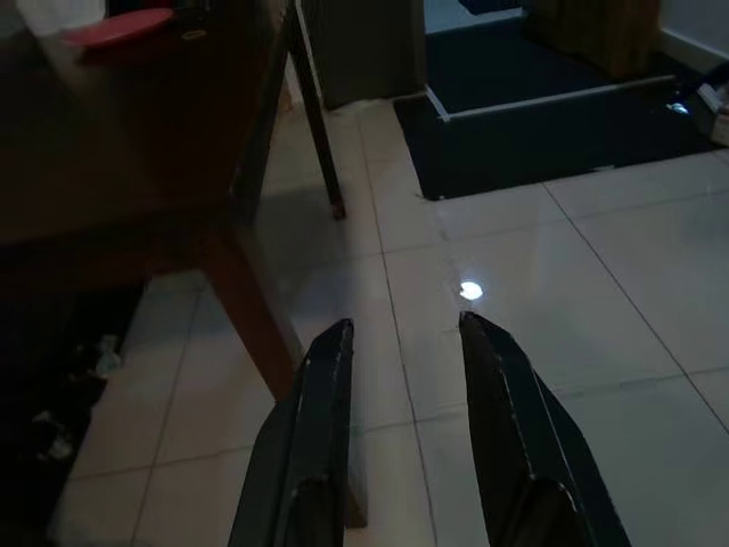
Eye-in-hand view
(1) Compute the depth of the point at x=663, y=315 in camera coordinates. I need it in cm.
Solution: 104.9
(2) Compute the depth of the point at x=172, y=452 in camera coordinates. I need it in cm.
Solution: 97.8
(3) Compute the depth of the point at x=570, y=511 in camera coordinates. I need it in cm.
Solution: 6.2
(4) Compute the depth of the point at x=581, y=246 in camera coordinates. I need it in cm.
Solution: 124.8
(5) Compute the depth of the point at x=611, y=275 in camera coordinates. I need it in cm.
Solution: 115.7
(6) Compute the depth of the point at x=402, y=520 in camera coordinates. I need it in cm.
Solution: 81.7
